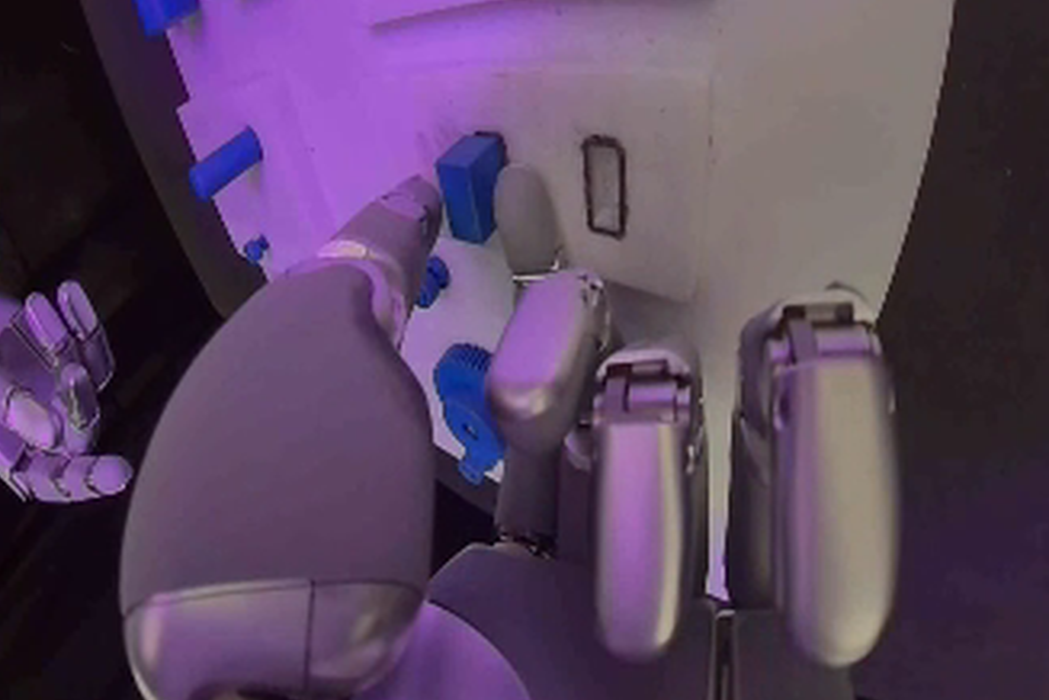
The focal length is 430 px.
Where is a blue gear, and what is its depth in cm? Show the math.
Pixel: (460, 377)
Opposite edges: (458, 344), (479, 484)
Size in pixels = sqrt((479 - 458)**2 + (484 - 344)**2) = 142 px
Real size ~ 6.8 cm
Depth = focal length * real size / size in pixels = 430 * 6.8 / 142 = 20.6 cm
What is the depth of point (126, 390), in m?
1.03
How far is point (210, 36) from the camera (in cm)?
20.0
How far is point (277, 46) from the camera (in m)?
0.17
